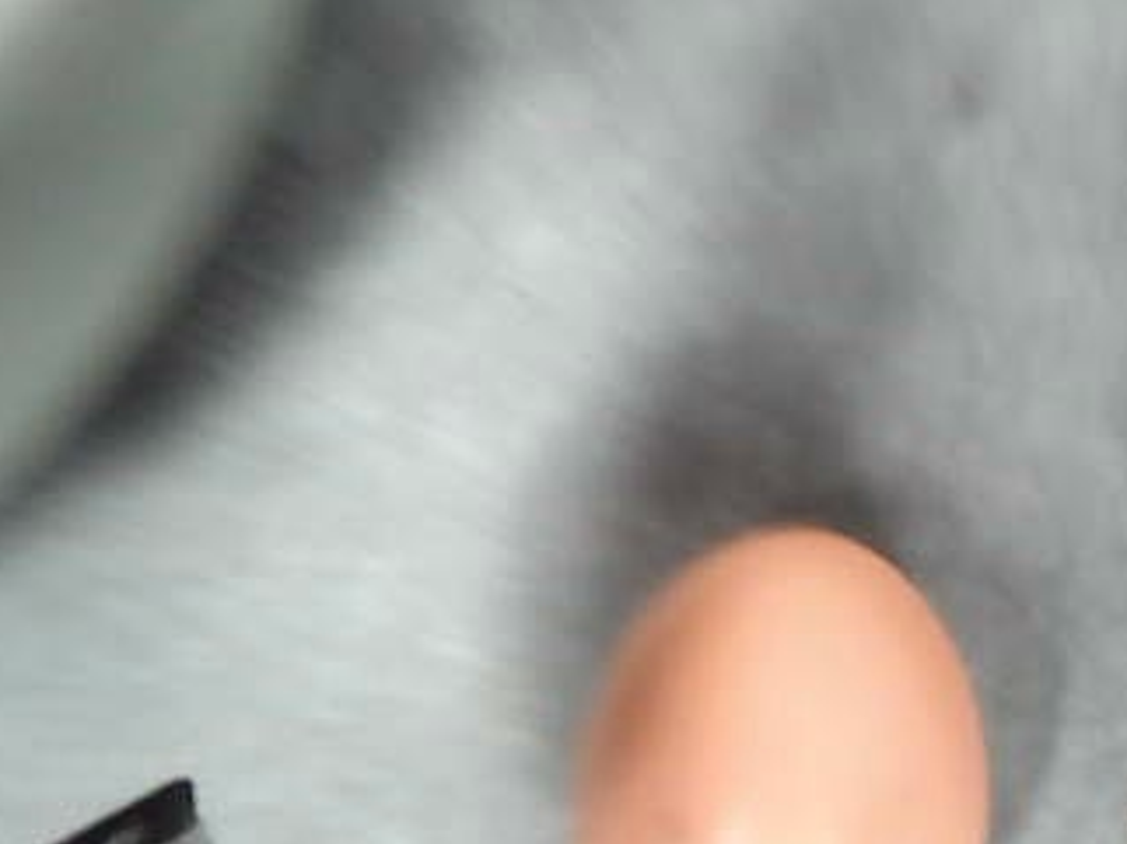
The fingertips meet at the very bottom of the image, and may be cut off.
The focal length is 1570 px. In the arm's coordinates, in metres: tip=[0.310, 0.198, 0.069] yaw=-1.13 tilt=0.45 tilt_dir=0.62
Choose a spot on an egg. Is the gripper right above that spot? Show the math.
Egg: pixel (785, 810)
Where the gripper would land: (691, 793)
Error right in the picture: about 0.009 m
Error up in the picture: about -0.001 m
Picture right, in the arm's axes = (cos(yaw), sin(yaw)) = (cos(-1.13), sin(-1.13)) = (0.427, -0.904)
Picture up, in the arm's axes = (-sin(yaw), cos(yaw)) = (0.904, 0.427)
Move = error right * picture right + error up * picture up = 0.009 * (0.427, -0.904) + (-0.001) * (0.904, 0.427) = (0.003, -0.009) m
New position = tip + move = (0.310, 0.198) + (0.003, -0.009) = (0.313, 0.189) m
Length of the move = sqrt(0.003^2 + (-0.009)^2) = 0.009 m
Lined up (within 0.02 m)? 0.009 < 0.02, so yes
